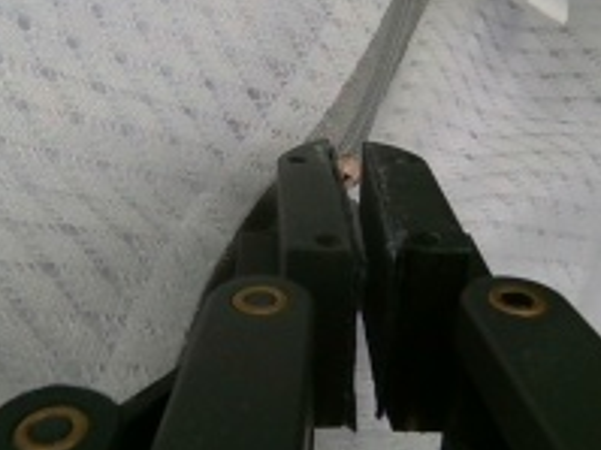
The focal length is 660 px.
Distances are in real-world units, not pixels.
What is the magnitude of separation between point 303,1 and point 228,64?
0.98 inches

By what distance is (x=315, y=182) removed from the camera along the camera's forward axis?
9.1 cm

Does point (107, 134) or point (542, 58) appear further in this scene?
point (542, 58)

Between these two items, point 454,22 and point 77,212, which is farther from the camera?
point 454,22

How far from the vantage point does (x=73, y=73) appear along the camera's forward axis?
105 millimetres

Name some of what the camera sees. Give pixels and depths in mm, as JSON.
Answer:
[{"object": "taut zipper", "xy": [388, 55], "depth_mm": 142}]

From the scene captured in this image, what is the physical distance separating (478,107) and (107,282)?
0.096 metres

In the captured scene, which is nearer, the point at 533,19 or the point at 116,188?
the point at 116,188

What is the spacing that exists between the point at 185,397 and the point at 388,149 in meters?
0.055

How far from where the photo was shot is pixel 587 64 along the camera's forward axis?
16.8 centimetres

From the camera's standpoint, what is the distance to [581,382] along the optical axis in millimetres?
59

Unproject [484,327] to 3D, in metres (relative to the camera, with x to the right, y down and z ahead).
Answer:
(0.018, 0.010, 0.066)

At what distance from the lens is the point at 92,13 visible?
0.108m

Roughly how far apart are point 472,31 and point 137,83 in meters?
0.088

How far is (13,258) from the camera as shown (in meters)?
0.096

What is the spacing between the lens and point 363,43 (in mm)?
136

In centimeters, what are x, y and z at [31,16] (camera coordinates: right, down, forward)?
(-4.4, -3.4, 10.3)

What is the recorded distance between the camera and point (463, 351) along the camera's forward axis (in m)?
0.070
